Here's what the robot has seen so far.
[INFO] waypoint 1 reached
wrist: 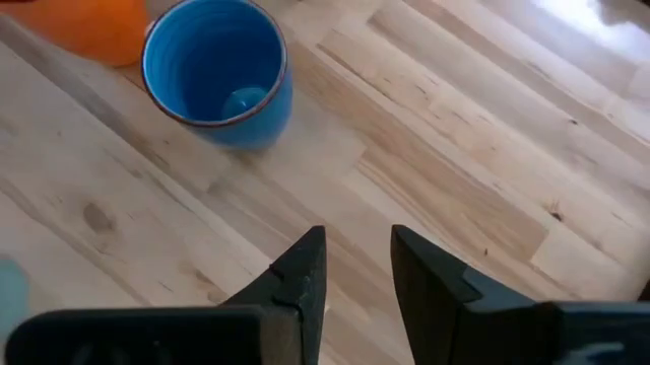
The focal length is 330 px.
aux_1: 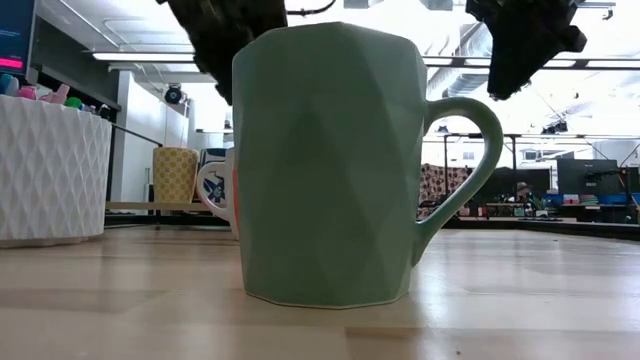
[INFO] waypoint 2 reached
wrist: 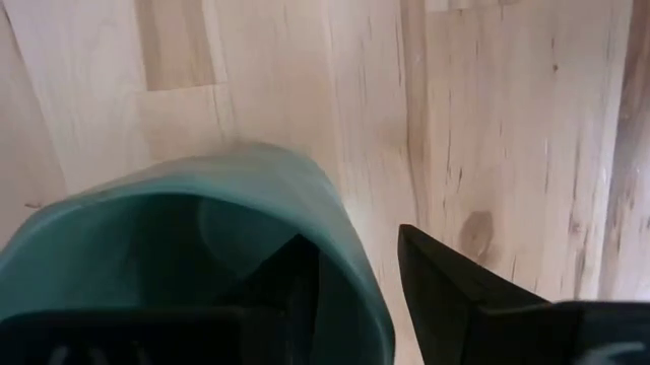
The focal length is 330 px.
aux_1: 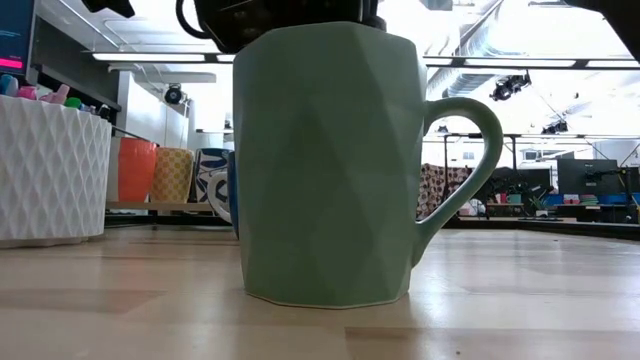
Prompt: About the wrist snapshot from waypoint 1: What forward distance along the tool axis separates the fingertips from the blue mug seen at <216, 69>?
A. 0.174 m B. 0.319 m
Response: A

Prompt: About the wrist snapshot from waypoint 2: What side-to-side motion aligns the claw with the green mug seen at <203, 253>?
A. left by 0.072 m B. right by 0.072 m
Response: A

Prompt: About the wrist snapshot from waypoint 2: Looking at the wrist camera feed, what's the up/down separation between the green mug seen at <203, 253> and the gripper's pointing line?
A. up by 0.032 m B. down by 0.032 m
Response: B

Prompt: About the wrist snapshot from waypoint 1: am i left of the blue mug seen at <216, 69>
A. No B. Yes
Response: A

